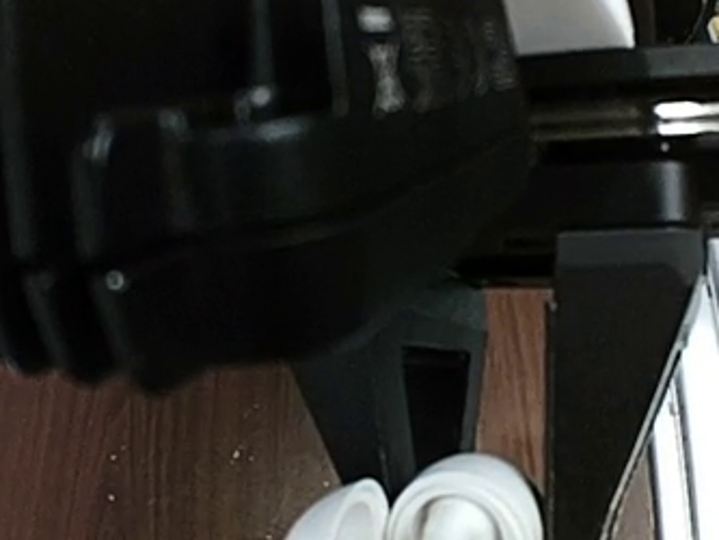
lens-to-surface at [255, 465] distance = 35.7 cm.
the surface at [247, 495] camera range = 35.1 cm.
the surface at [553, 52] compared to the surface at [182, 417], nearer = The surface at [553, 52].
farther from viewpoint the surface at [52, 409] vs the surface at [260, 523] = The surface at [52, 409].
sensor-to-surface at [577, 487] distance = 10.0 cm.
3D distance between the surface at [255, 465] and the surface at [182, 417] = 5.0 cm.
